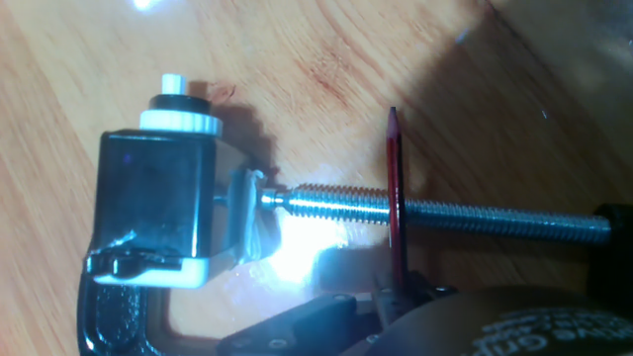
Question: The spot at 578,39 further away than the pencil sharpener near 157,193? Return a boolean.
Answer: True

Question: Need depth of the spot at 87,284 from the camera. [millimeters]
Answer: 234 millimetres.

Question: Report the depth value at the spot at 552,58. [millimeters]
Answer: 236 millimetres.

